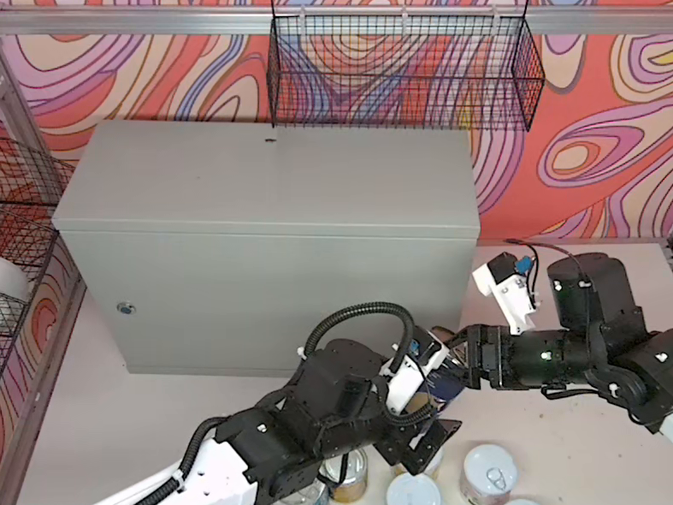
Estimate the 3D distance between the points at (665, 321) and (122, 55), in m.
1.03
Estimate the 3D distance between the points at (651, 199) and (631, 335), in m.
0.76
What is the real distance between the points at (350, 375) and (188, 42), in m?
0.68
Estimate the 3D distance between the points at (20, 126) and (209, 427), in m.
0.74
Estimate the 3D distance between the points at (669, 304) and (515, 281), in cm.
64.7
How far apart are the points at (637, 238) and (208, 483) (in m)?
1.10
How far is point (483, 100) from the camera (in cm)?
106.6
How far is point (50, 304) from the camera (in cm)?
116.5
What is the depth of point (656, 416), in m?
0.53
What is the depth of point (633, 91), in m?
1.05
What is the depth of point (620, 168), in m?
1.17
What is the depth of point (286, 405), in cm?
59.6
